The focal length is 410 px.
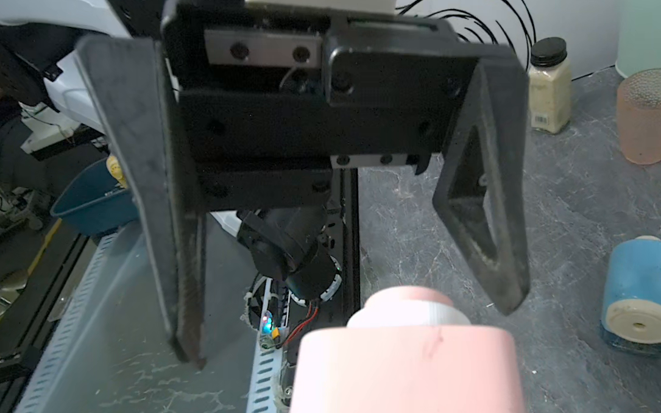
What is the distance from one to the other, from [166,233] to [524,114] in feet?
0.368

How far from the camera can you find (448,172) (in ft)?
0.549

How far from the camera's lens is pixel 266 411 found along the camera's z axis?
44.3 cm

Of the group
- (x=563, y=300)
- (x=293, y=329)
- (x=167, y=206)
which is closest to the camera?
(x=167, y=206)

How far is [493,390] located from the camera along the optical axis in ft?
0.251

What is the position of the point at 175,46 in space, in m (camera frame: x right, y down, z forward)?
(-0.046, -0.045, 0.146)

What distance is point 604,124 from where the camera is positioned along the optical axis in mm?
504

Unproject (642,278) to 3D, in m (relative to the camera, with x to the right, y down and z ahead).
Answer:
(0.239, 0.050, 0.273)

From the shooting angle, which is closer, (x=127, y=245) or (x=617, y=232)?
(x=617, y=232)

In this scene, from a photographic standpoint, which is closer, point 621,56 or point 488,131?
point 488,131

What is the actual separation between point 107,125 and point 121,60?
0.017 metres

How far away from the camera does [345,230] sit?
1.907ft

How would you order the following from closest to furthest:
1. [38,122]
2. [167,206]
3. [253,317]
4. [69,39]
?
[167,206], [69,39], [253,317], [38,122]

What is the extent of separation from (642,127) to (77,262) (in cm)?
92.2

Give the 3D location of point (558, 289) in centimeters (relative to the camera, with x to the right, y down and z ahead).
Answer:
(23.6, 7.9, 38.3)

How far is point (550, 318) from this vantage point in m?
0.367

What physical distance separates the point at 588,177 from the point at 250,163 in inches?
17.76

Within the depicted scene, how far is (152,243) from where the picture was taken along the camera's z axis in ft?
0.344

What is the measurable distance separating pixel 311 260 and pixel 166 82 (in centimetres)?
36.6

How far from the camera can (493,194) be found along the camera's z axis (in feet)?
0.409

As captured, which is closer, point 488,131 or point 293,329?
point 488,131

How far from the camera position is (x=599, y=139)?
0.489 m

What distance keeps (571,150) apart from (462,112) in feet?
1.439
